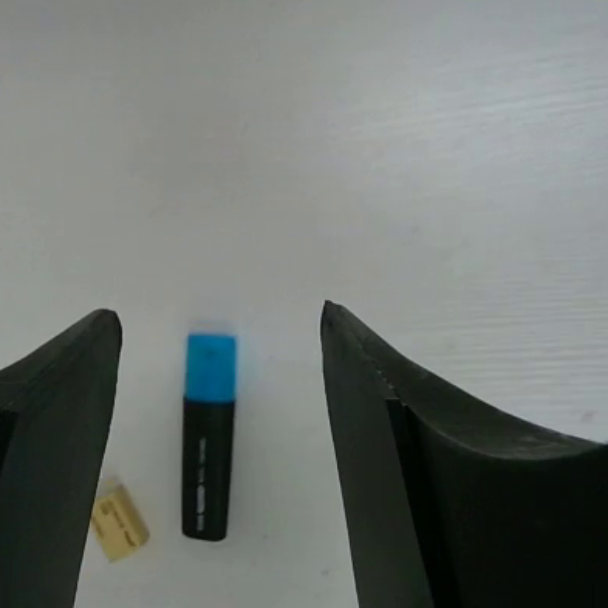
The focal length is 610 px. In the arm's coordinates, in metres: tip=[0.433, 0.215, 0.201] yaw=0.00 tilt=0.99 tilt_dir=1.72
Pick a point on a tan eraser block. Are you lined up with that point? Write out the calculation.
Tan eraser block: pixel (119, 529)
Where the gripper would land if lowered straight down: (303, 309)
Error right in the image ≈ -0.097 m
Error up in the image ≈ -0.114 m
Image right, in the arm's axes = (cos(yaw), sin(yaw)) = (cos(0.00), sin(0.00)) = (1.000, 0.000)
Image up, in the arm's axes = (-sin(yaw), cos(yaw)) = (0.000, 1.000)
Move = error right × image right + error up × image up = -0.097 × (1.000, 0.000) + (-0.114) × (0.000, 1.000) = (-0.097, -0.114) m
Goal = tip + move = (0.433, 0.215) + (-0.097, -0.114) = (0.336, 0.101) m
Length of the move = √((-0.097)² + (-0.114)²) = 0.150 m
Lined up (within 0.02 m)? 0.150 ≥ 0.02, so no
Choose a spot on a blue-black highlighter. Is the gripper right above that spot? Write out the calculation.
Blue-black highlighter: pixel (209, 395)
Where the gripper would land if lowered straight down: (303, 309)
Error right in the image ≈ -0.046 m
Error up in the image ≈ -0.042 m
Image right, in the arm's axes = (cos(yaw), sin(yaw)) = (cos(0.00), sin(0.00)) = (1.000, 0.000)
Image up, in the arm's axes = (-sin(yaw), cos(yaw)) = (0.000, 1.000)
Move = error right × image right + error up × image up = -0.046 × (1.000, 0.000) + (-0.042) × (0.000, 1.000) = (-0.046, -0.042) m
Goal = tip + move = (0.433, 0.215) + (-0.046, -0.042) = (0.387, 0.173) m
Length of the move = √((-0.046)² + (-0.042)²) = 0.062 m
Lined up (within 0.02 m)? 0.062 ≥ 0.02, so no
